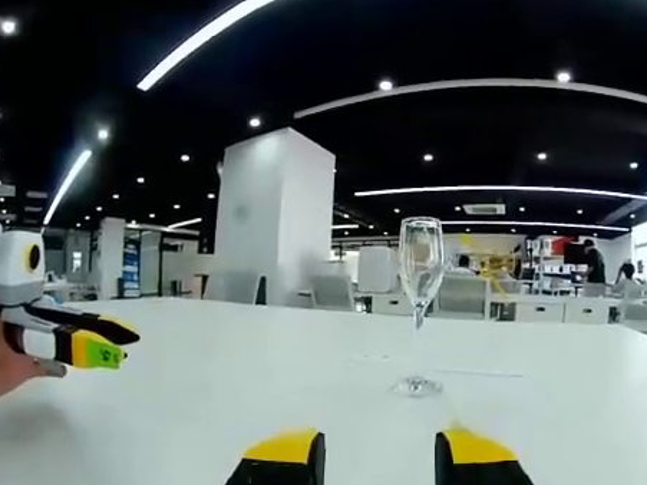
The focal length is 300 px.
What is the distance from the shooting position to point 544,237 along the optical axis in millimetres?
4670

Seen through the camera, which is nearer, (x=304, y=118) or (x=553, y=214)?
(x=304, y=118)

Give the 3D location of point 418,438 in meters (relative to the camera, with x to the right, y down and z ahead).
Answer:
(0.083, 0.180, 0.228)

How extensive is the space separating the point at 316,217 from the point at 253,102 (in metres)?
1.53

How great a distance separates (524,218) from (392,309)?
13.282ft

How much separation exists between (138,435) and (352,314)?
0.91m

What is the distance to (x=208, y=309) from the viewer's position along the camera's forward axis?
115.4 cm

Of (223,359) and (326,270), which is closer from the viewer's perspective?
(223,359)

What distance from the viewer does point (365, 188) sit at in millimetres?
5390

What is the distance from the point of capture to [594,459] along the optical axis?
0.12 metres

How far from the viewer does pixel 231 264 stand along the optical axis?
315.3cm

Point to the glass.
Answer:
[419,297]

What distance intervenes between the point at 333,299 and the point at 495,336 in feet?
7.05

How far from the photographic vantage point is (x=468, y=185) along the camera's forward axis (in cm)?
468.8

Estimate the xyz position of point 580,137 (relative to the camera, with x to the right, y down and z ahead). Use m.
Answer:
(3.059, -1.500, 2.617)

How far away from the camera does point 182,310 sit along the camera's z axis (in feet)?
3.58

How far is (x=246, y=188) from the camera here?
316.3 cm
